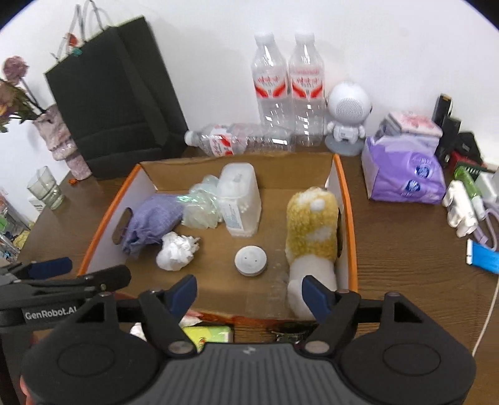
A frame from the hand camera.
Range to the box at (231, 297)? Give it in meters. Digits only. 0.274
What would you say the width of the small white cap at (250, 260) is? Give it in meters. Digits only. 0.040
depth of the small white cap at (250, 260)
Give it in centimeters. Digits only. 28.8
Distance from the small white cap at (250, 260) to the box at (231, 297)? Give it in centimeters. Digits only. 5.1
